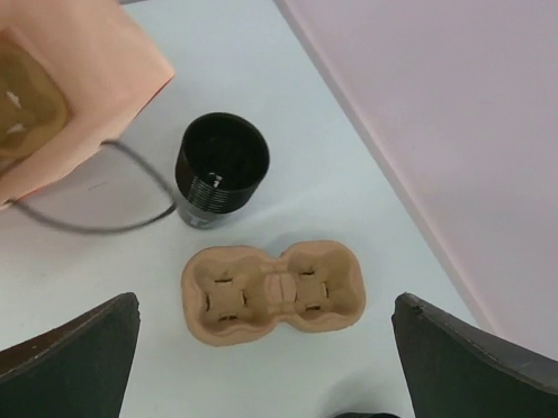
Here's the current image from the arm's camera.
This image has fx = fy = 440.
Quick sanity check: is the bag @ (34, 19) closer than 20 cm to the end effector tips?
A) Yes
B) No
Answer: B
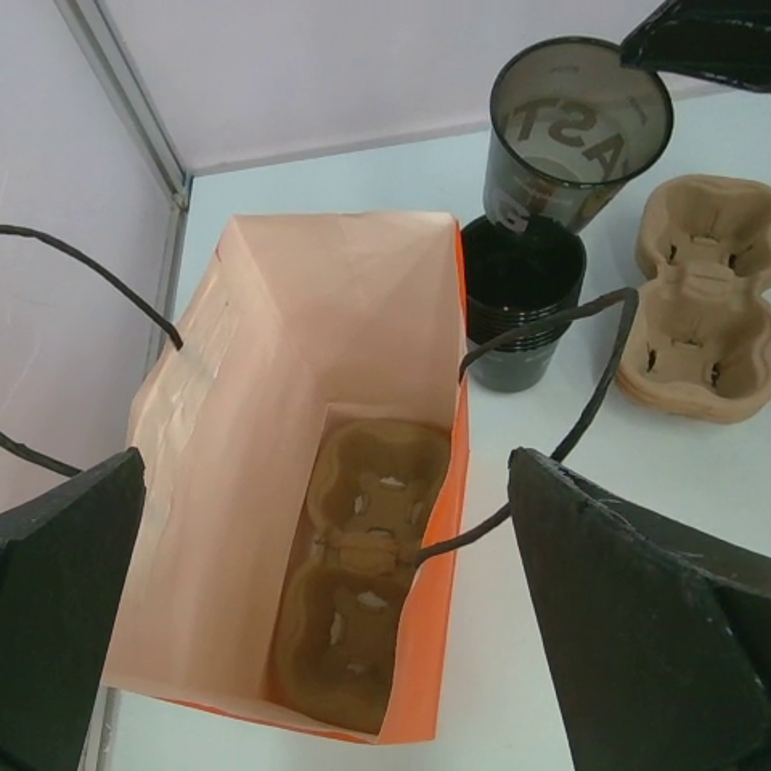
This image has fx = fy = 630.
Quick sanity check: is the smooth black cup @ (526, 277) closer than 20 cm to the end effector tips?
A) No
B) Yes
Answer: A
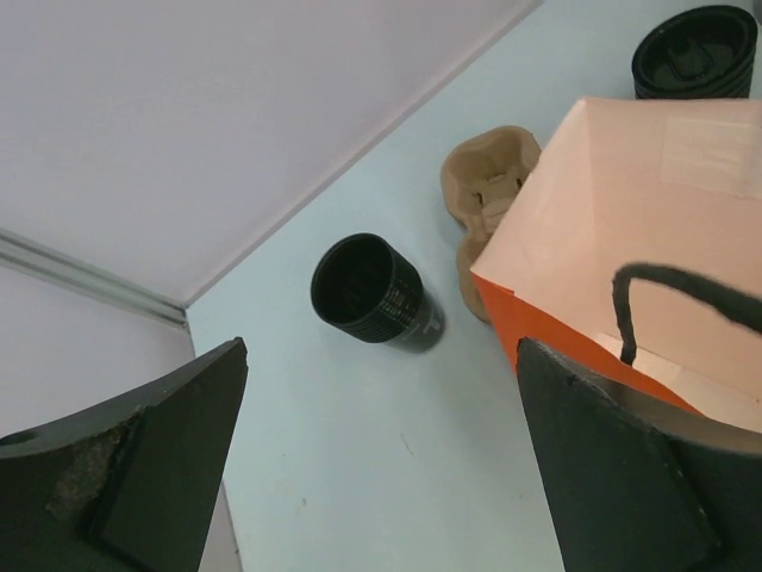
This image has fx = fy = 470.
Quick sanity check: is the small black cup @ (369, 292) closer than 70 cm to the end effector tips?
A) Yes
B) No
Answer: A
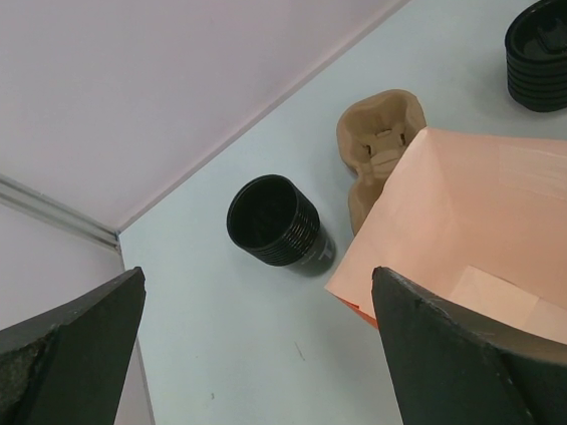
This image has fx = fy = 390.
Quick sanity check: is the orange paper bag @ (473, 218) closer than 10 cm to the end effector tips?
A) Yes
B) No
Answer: B
